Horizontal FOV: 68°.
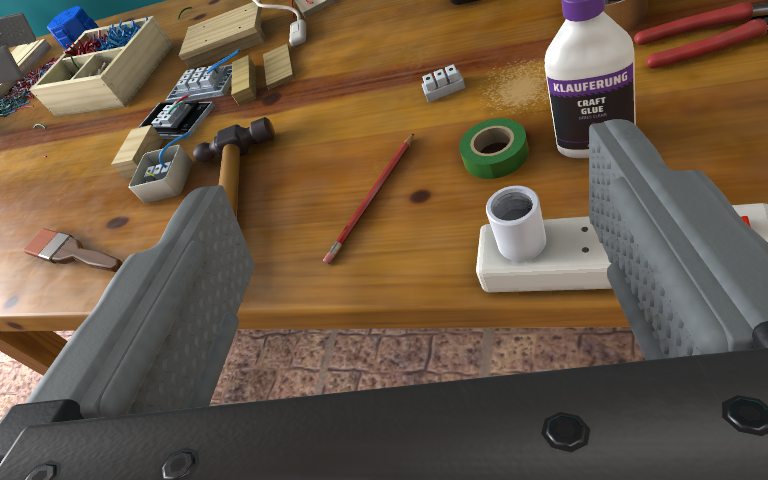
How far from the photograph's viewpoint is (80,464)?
6.8 cm

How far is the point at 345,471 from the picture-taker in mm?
60

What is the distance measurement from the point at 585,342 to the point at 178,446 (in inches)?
49.01

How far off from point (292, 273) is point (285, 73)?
348 mm

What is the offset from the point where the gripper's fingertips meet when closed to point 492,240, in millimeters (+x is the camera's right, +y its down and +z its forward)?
(78, 11, 287)

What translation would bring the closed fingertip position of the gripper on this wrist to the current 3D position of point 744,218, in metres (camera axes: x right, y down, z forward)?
(0.231, -0.004, 0.219)

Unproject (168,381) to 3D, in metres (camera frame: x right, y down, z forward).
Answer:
(-0.043, 0.028, 0.113)

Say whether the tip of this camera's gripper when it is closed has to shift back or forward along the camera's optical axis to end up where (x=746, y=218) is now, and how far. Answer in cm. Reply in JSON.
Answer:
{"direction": "forward", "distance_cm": 21.8}

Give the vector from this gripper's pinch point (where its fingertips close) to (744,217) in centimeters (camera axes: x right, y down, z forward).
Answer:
(23.1, -0.4, 21.9)

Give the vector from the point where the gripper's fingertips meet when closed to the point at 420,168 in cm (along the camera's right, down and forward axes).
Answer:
(3.0, -6.1, 41.5)

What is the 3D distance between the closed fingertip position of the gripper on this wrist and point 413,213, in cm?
38.0

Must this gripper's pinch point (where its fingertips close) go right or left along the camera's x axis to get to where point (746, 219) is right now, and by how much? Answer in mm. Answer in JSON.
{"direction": "right", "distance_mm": 231}

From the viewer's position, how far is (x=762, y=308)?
7.9 centimetres

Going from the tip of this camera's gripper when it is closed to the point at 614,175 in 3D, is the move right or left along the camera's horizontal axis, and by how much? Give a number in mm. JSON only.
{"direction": "right", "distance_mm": 44}

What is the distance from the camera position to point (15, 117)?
1.02 metres

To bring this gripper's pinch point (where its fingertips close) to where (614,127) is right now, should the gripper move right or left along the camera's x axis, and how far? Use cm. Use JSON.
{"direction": "right", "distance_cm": 4.8}

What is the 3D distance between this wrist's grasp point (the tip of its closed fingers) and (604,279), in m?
0.29

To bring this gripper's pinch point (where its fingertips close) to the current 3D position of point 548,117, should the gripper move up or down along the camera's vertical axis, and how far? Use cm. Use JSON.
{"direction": "up", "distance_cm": 10.9}

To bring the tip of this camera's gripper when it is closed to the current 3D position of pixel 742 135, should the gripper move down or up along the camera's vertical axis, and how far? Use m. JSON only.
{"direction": "up", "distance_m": 0.074}
